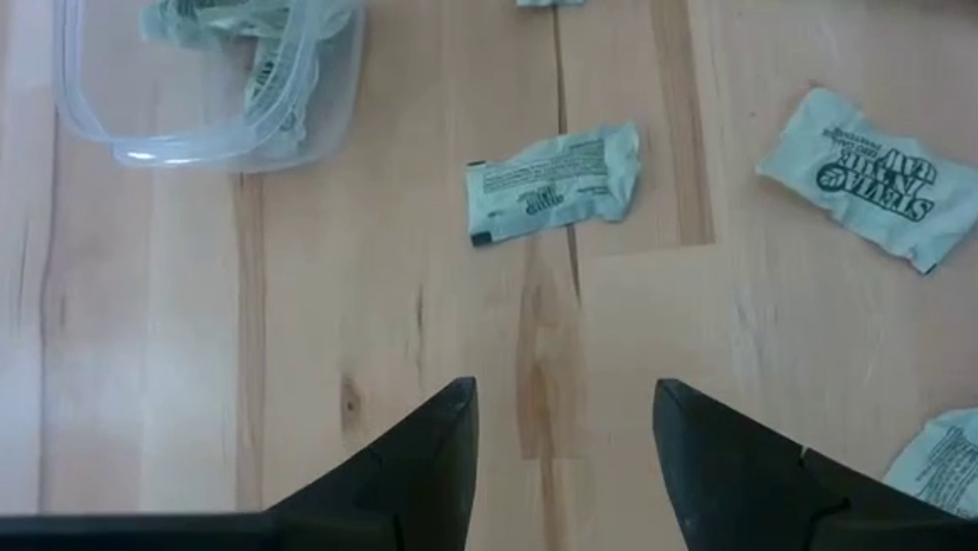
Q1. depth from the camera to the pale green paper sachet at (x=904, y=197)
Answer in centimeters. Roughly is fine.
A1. 16 cm

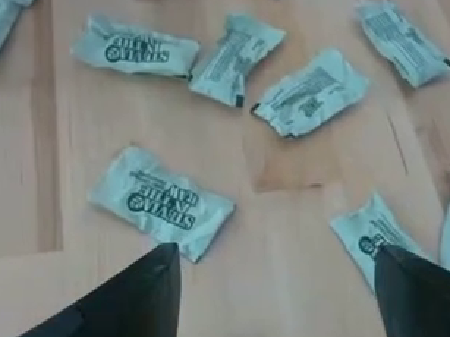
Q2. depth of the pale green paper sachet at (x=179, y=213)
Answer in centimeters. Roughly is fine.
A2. 21 cm

